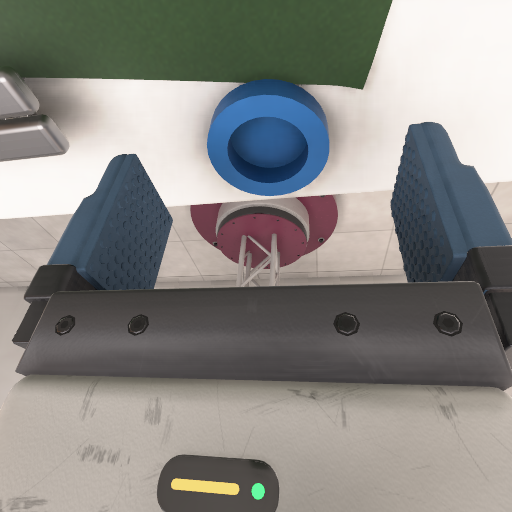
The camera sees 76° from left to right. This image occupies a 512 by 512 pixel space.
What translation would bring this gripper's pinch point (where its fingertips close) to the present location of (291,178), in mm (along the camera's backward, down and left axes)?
(-29, -8, -12)

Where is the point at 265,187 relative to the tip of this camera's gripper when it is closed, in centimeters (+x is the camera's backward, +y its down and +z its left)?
(-3.5, -0.4, 0.1)

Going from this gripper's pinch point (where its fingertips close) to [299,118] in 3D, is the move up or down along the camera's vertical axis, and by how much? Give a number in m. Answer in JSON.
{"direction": "up", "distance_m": 0.025}

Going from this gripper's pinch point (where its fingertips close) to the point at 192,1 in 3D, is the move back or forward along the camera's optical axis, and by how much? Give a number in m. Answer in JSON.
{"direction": "back", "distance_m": 0.018}

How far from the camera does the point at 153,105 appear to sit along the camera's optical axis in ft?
0.468

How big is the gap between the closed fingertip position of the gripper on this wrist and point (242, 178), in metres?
0.034

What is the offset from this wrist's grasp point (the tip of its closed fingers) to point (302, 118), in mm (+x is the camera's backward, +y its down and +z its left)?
(-2, -25, -13)

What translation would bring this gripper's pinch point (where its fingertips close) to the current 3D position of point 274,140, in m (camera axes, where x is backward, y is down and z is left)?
(-0.024, -0.024, -0.003)

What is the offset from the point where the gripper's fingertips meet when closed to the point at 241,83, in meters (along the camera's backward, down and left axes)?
(-0.004, -0.040, 0.011)

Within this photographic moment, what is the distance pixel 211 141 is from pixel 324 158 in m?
0.050

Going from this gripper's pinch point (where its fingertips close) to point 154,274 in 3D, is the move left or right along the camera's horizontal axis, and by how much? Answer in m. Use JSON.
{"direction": "left", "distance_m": 0.046}

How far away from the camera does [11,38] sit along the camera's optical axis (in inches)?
4.84

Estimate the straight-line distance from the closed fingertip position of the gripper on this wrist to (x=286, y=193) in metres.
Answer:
0.039

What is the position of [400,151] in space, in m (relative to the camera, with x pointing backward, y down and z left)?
(-0.153, -0.049, -0.068)

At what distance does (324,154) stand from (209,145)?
0.051 meters

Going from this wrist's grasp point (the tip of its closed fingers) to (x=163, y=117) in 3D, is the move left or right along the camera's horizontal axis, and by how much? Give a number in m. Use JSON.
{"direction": "left", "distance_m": 0.047}

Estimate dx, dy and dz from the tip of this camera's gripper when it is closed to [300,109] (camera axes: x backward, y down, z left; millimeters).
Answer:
(1, -27, -12)

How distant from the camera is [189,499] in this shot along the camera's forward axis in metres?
0.049

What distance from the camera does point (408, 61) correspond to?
12.1 cm

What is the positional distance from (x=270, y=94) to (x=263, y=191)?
0.051 m
